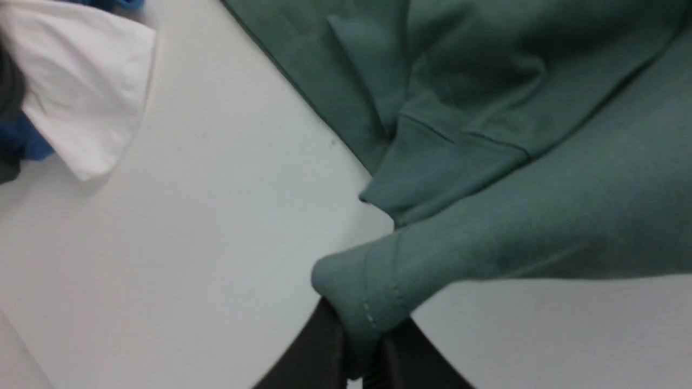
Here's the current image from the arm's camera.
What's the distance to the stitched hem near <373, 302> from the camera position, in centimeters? Close to 10.1 cm.
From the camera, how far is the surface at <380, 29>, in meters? The depth is 0.285 m.
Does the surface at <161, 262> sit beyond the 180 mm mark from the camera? Yes.
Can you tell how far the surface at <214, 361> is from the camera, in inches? Looks like 14.9 in.
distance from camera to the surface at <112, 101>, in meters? It's roughly 0.374 m from the lens.
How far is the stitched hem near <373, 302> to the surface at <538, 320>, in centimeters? About 19.7 cm apart.
